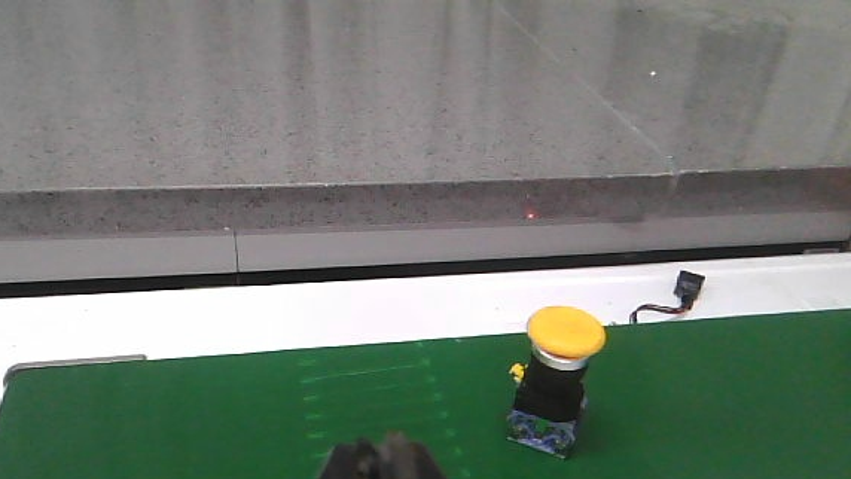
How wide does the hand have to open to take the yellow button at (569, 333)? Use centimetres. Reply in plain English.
The true width of the yellow button at (569, 333) is 3.7 cm.
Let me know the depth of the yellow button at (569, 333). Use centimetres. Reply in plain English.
The range from the camera to the yellow button at (569, 333) is 35.9 cm.
